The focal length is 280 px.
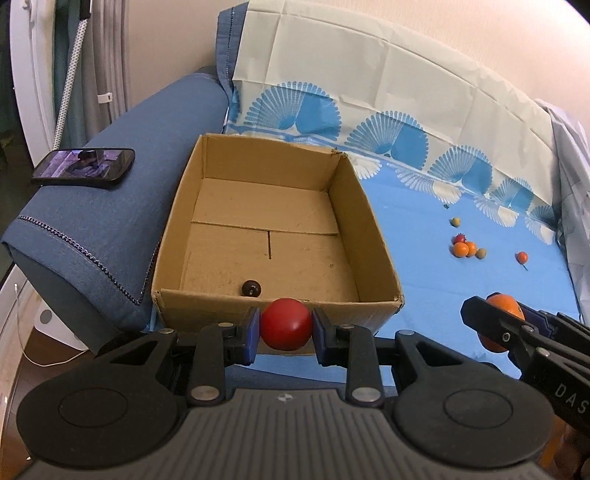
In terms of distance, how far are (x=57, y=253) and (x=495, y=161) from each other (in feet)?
3.74

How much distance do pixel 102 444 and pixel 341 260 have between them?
0.44 m

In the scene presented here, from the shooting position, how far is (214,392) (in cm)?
6.0

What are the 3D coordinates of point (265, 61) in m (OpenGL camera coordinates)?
(-0.060, 0.499, -0.617)

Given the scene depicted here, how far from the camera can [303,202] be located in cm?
54.2

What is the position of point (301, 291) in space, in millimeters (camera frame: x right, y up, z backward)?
(21, -65, -403)

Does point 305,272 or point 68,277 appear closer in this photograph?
point 68,277

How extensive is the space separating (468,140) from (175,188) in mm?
860

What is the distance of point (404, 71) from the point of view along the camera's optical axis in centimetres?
60.9

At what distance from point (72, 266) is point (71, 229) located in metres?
0.05

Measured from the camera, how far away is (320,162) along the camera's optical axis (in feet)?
1.72

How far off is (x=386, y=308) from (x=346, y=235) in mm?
205

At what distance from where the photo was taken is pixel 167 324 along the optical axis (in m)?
0.28

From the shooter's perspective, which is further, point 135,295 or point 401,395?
point 135,295

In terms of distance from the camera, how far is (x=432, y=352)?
3.17 inches

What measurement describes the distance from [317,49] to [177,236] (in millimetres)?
614

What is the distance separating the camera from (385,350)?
9.4 centimetres

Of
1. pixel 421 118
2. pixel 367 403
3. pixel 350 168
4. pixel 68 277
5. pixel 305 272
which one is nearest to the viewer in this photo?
pixel 367 403

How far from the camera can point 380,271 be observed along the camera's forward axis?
356mm

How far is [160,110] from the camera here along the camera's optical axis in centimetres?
45.2

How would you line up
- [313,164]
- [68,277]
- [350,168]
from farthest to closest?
[313,164] > [350,168] > [68,277]

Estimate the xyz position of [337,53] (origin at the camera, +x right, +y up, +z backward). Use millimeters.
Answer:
(136, 522, -598)
